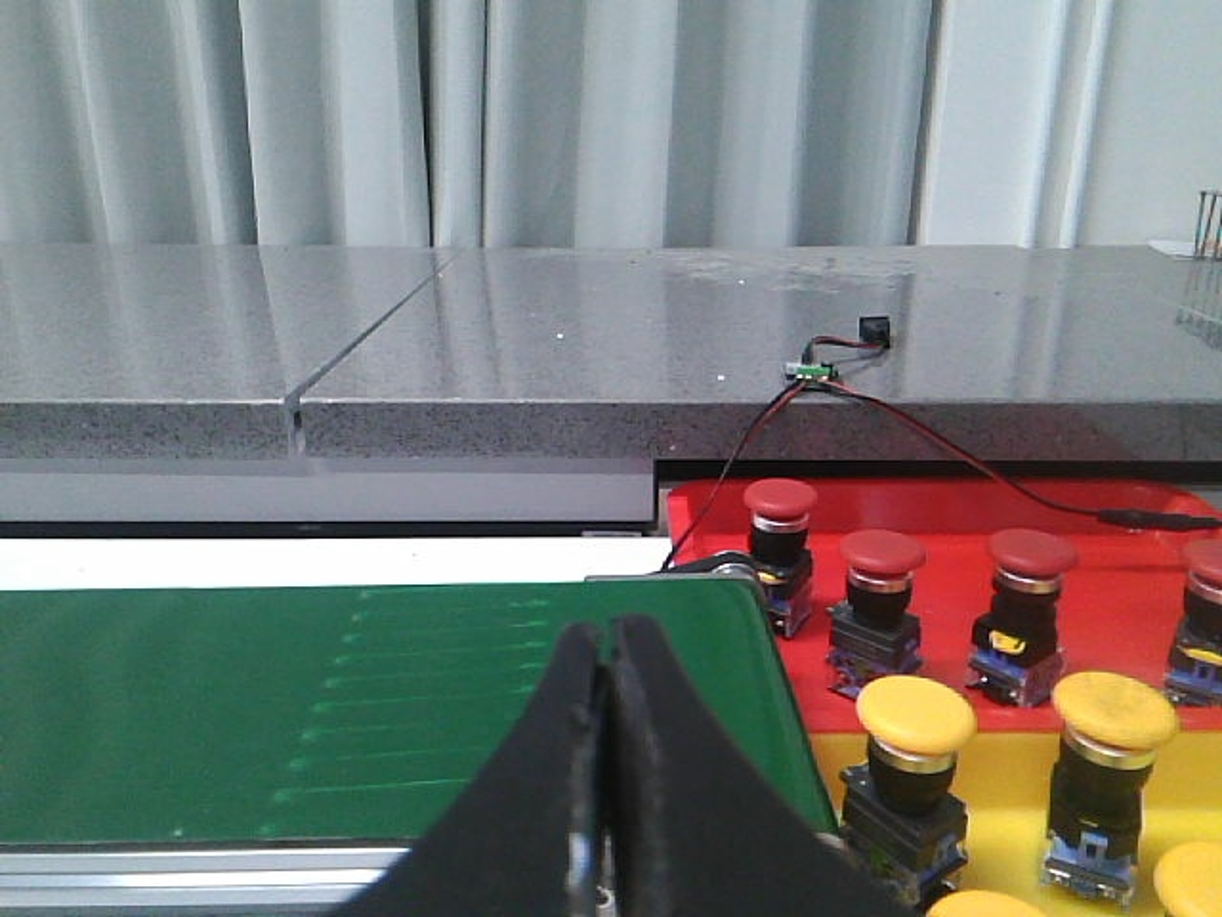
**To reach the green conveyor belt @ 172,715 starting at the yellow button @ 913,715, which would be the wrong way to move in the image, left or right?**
right

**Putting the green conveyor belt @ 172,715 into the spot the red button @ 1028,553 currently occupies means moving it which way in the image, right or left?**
right

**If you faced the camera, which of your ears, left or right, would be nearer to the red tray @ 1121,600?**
left

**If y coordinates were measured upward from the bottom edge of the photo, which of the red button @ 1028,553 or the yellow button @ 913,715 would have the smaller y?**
the yellow button

